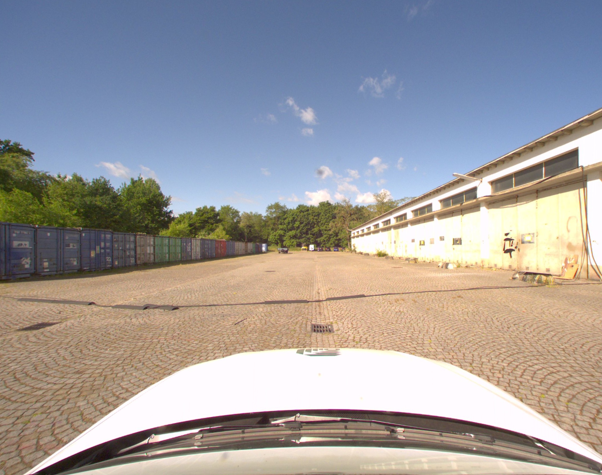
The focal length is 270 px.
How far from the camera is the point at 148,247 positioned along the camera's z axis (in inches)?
905

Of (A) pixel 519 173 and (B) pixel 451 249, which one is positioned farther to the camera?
(B) pixel 451 249

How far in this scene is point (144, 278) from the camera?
13484 mm

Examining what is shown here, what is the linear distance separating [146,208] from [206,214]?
27.4 meters

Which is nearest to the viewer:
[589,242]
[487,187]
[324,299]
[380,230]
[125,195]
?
[324,299]

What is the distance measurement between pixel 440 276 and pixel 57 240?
63.9 feet

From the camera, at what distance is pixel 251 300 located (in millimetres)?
7524

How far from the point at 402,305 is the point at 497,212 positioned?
11.3 meters

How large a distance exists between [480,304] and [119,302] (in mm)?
9857

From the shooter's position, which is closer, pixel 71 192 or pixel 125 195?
pixel 71 192

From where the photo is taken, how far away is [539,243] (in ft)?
36.1

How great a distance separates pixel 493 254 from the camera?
14.0m

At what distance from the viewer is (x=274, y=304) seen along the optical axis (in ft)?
23.3

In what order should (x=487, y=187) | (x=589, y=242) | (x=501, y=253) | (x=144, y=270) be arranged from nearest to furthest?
(x=589, y=242) < (x=501, y=253) < (x=487, y=187) < (x=144, y=270)

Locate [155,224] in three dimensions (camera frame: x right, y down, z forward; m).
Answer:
(-28.55, -2.35, 54.53)

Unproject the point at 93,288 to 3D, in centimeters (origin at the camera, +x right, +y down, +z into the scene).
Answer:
(-778, 192, 1043)

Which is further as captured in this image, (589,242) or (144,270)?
(144,270)

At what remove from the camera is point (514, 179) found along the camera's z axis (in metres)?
12.6

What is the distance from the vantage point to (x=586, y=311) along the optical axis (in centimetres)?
502

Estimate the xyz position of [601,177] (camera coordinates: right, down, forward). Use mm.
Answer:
(10226, -2003, 8611)

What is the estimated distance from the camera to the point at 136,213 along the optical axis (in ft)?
150

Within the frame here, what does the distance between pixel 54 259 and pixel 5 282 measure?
3166mm

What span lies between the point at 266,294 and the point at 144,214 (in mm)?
55274
